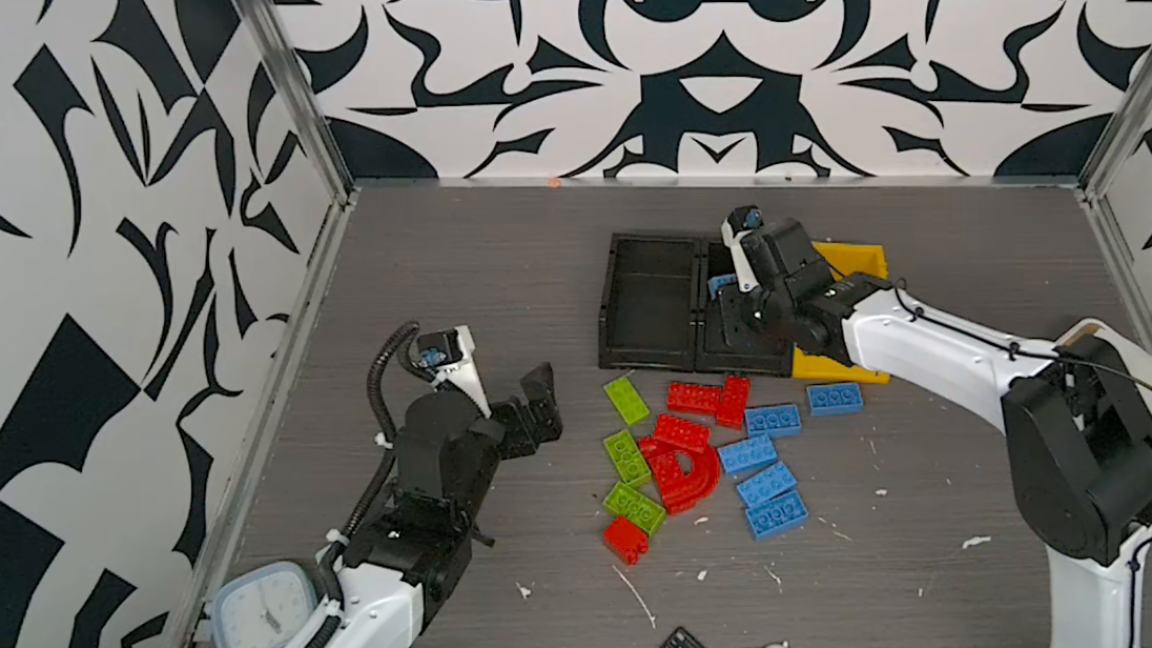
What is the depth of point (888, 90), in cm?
118.6
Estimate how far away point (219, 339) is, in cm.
97.5
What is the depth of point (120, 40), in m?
0.794
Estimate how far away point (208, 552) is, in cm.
92.3
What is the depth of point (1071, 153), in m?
1.261
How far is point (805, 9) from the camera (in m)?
1.063
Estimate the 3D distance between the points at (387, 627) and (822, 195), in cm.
91.6
